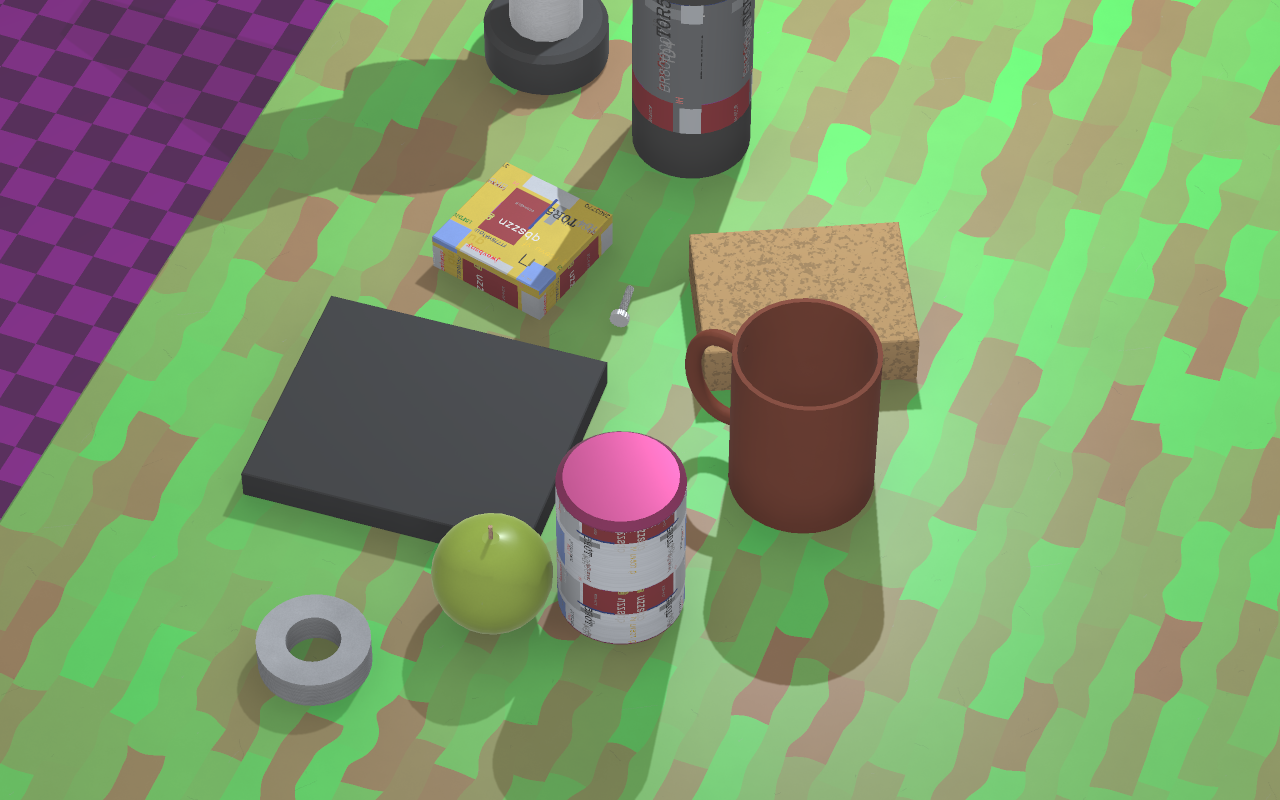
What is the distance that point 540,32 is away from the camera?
2.613 meters

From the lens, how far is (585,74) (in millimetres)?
2630

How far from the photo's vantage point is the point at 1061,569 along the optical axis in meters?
2.377

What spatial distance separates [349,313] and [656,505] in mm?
307

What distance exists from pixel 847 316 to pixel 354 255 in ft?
1.150

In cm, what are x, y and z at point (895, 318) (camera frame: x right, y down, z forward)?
(15.5, -4.9, 246.0)

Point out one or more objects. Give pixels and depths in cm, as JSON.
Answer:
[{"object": "can", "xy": [621, 537], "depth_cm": 226.1}]

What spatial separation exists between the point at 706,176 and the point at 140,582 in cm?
47.0

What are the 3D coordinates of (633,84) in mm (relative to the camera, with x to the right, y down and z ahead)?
(-4, -199, 2567)

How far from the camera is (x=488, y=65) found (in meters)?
2.647

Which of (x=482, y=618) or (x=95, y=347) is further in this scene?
(x=95, y=347)

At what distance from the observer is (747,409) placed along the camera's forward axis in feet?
7.667

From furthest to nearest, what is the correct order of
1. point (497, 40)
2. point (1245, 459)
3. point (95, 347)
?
point (95, 347) > point (497, 40) > point (1245, 459)

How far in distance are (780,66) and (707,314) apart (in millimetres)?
260

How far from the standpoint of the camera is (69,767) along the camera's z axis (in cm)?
228.0

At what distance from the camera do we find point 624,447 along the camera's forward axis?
7.523ft

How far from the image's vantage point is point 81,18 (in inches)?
146.36
